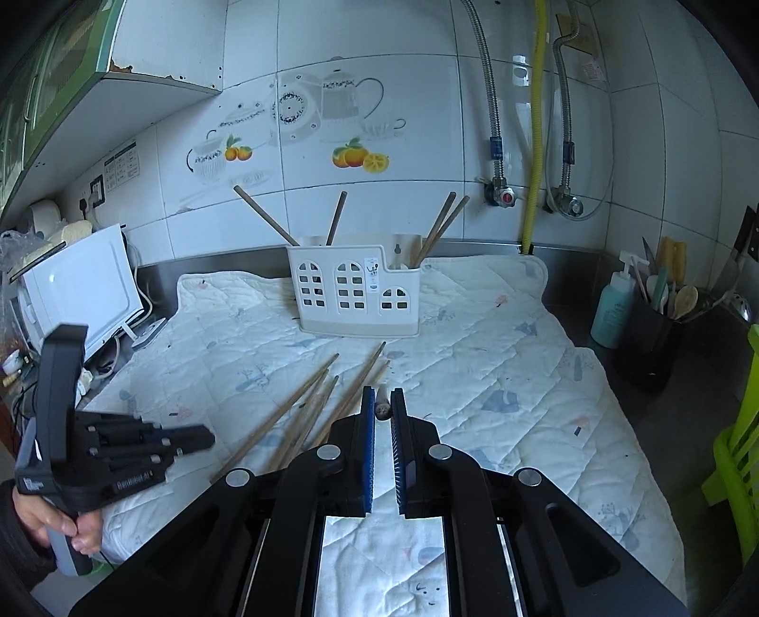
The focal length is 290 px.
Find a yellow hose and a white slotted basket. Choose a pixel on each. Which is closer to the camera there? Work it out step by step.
Yellow hose: at (539, 121), depth ≈ 34.0 cm
White slotted basket: at (356, 285), depth ≈ 41.0 cm
Compare the depths: 34.0 < 41.0
Closer: yellow hose
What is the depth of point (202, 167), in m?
0.472
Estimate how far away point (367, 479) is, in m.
0.074
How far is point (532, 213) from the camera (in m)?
0.455
